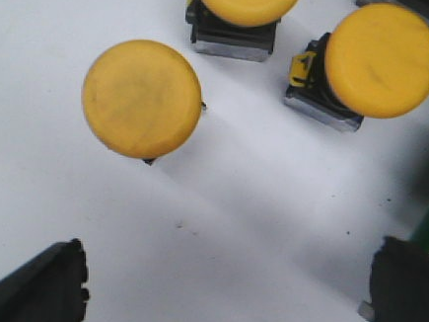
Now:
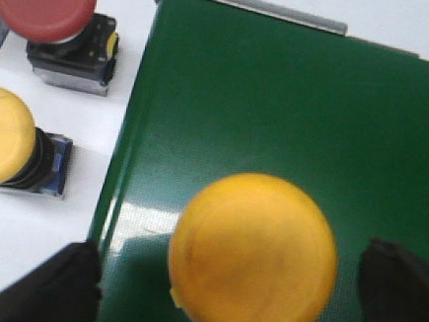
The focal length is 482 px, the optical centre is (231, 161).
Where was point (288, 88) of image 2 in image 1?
out of view
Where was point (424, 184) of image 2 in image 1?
out of view
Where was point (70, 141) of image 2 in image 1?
hidden
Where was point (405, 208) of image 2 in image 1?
out of view
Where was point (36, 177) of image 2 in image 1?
hidden
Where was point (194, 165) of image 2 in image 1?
out of view
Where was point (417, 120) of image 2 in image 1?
out of view
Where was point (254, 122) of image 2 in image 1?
out of view
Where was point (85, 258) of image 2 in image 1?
on the gripper
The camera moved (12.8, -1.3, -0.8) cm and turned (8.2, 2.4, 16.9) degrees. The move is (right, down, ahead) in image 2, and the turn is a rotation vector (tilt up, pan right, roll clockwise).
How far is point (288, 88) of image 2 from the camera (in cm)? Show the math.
Match in image 1: out of view, so can't triangulate
Estimated depth ≈ 19.5 cm
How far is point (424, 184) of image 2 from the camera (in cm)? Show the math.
Match in image 1: out of view, so can't triangulate
Estimated depth ≈ 19.3 cm
